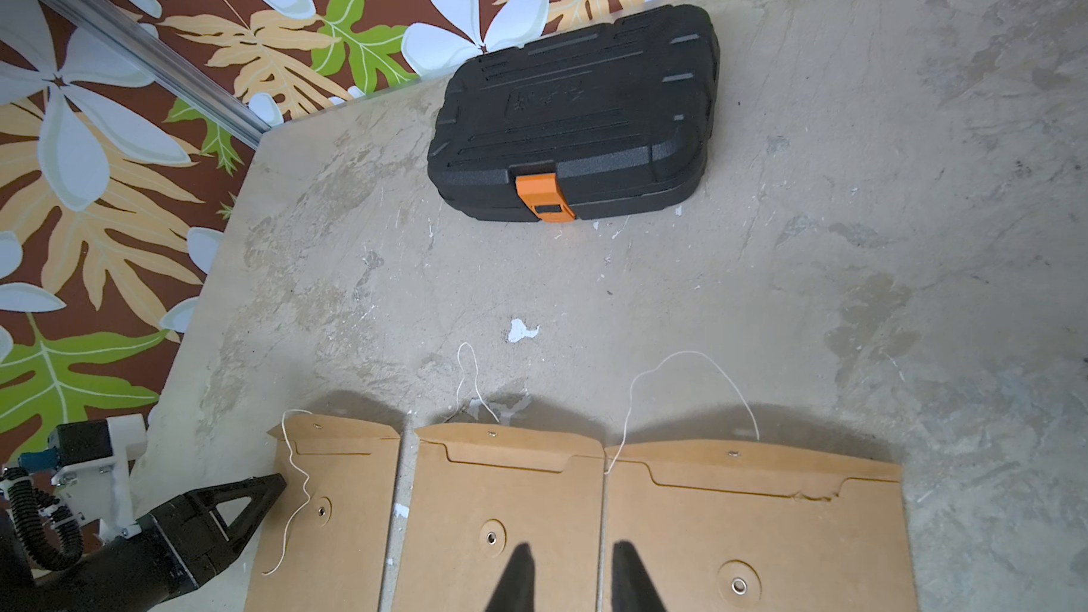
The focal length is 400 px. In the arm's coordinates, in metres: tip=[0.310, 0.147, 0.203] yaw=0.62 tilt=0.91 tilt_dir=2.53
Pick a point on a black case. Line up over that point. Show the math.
Black case: at (593, 106)
Spot straight below the gripper: (686, 530)
Offset right in the image ~ -0.033 m
Offset up in the image ~ 0.283 m
Image right, in the arm's axes = (cos(yaw), sin(yaw)) = (cos(0.62), sin(0.62)) = (0.814, 0.581)
Image up, in the arm's axes = (-sin(yaw), cos(yaw)) = (-0.581, 0.814)
Move = offset right * image right + offset up * image up = -0.033 * (0.814, 0.581) + 0.283 * (-0.581, 0.814) = (-0.191, 0.211) m
Target = tip + move = (0.310, 0.147) + (-0.191, 0.211) = (0.119, 0.358) m
Length of the move = sqrt((-0.191)**2 + 0.211**2) = 0.285 m
Already lined up (within 0.02 m)? 0.285 >= 0.02, so no
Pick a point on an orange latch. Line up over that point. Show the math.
Orange latch: at (538, 187)
Spot straight below the gripper: (686, 530)
Offset right in the image ~ -0.087 m
Offset up in the image ~ 0.238 m
Image right, in the arm's axes = (cos(yaw), sin(yaw)) = (cos(0.62), sin(0.62)) = (0.814, 0.581)
Image up, in the arm's axes = (-sin(yaw), cos(yaw)) = (-0.581, 0.814)
Move = offset right * image right + offset up * image up = -0.087 * (0.814, 0.581) + 0.238 * (-0.581, 0.814) = (-0.209, 0.143) m
Target = tip + move = (0.310, 0.147) + (-0.209, 0.143) = (0.101, 0.290) m
Length of the move = sqrt((-0.209)**2 + 0.143**2) = 0.253 m
Already lined up (within 0.02 m)? 0.253 >= 0.02, so no
